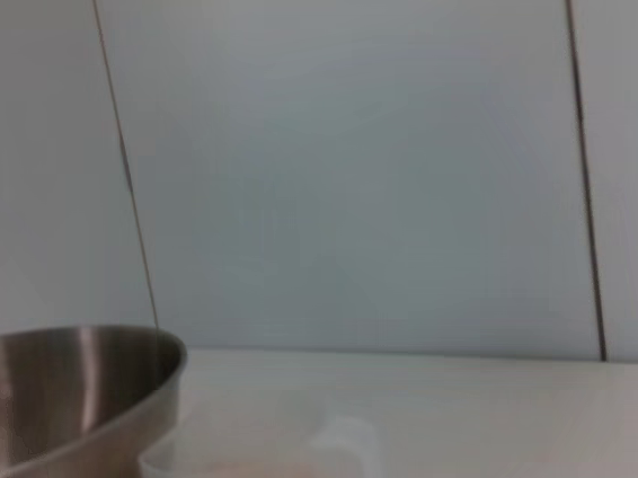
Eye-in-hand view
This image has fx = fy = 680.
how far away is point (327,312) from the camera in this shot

0.581 metres

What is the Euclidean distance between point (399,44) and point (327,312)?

0.227 metres

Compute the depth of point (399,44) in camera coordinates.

0.500 metres

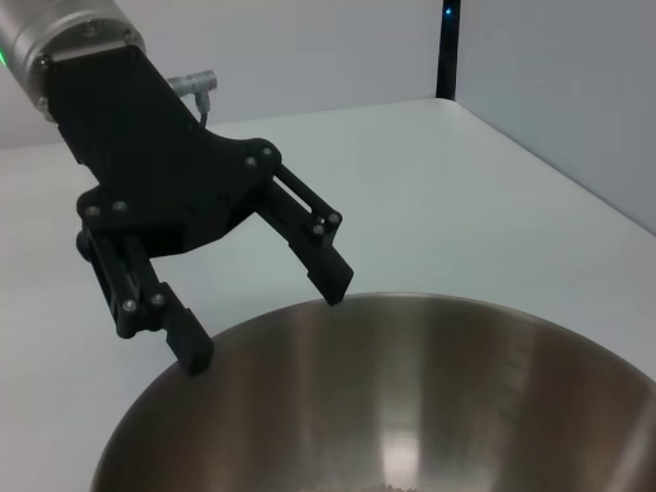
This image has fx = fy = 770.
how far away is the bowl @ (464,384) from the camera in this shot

0.364 metres

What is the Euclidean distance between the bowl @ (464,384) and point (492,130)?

0.480 metres

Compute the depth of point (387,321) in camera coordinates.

0.369 metres

